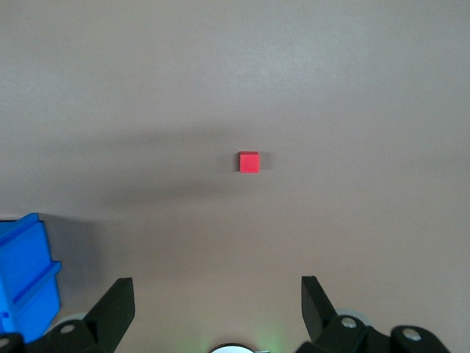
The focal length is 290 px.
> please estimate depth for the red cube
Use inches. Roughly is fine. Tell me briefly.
About 21 inches.
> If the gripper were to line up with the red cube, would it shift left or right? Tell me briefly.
It's right for the red cube.
